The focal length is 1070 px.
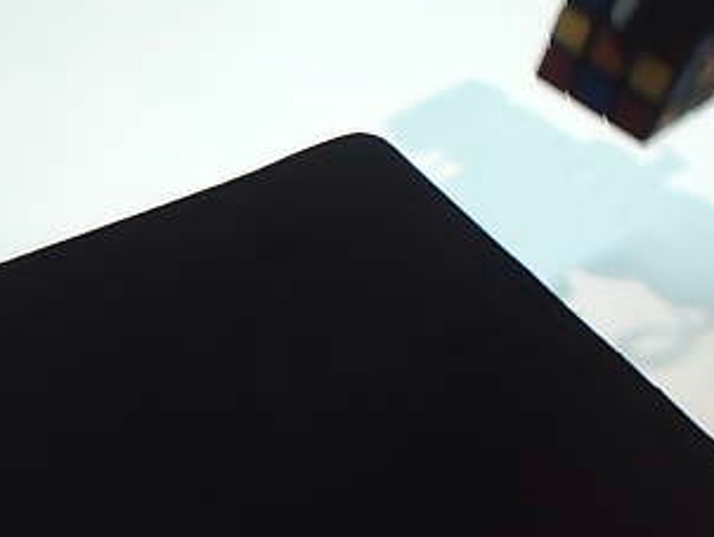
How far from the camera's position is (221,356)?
17.38 inches

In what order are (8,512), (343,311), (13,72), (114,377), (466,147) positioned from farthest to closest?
(466,147) → (13,72) → (343,311) → (114,377) → (8,512)

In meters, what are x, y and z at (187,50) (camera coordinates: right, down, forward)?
(-0.093, -0.120, 0.586)

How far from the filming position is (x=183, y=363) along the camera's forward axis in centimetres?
43.4

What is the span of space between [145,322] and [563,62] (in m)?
0.204

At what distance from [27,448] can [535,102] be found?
1.187 feet

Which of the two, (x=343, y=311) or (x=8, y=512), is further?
(x=343, y=311)

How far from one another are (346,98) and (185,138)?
99mm

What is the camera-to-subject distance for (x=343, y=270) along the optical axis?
19.35 inches

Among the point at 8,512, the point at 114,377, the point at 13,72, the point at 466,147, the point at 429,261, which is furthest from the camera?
the point at 466,147

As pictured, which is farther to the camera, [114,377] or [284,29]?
[284,29]

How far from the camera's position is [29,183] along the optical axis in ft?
1.603

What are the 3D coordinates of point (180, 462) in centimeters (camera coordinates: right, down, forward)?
(-6.7, 7.3, 40.2)

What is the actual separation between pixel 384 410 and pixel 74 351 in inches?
5.05

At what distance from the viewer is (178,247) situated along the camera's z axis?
0.478m

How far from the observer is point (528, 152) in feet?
1.935

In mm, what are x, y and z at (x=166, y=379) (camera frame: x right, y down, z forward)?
(-76, 45, 427)

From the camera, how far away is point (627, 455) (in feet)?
1.487

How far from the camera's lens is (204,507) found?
391 mm

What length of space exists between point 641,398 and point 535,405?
0.167ft

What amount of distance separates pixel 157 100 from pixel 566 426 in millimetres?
262

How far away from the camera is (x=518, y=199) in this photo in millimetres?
559

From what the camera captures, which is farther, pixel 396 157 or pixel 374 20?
pixel 374 20
